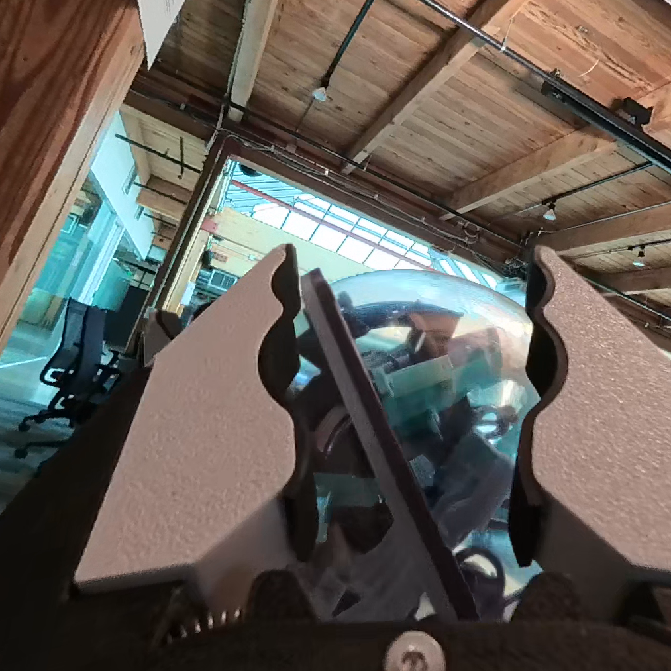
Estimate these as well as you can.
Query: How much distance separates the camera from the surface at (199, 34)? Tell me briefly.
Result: Estimated at 15.2 feet.
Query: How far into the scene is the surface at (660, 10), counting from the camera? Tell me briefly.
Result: About 8.3 feet from the camera.
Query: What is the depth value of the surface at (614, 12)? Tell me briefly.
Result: 8.7 feet, roughly.
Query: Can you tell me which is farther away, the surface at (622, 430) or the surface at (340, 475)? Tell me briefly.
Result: I'd go with the surface at (340, 475).
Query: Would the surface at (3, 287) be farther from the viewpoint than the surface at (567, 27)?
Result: no
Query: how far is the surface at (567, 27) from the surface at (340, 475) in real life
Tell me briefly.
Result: Straight line: 11.9 feet.
